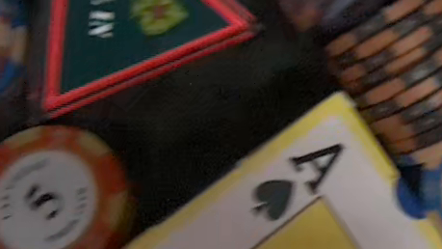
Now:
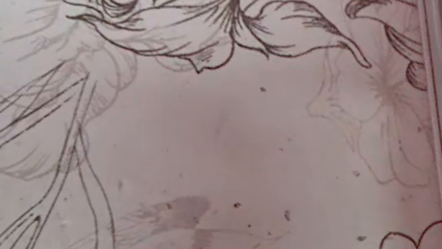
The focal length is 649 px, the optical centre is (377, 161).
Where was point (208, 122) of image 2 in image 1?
out of view
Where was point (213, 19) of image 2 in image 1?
out of view
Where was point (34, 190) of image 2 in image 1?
out of view
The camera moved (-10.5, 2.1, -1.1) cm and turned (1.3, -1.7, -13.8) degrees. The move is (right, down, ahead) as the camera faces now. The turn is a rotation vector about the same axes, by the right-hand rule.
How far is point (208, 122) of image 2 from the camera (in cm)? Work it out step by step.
Same point in image 1: out of view, so can't triangulate
Depth ≈ 19.4 cm
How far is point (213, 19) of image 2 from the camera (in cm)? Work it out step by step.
Same point in image 1: out of view, so can't triangulate
Depth ≈ 20.1 cm
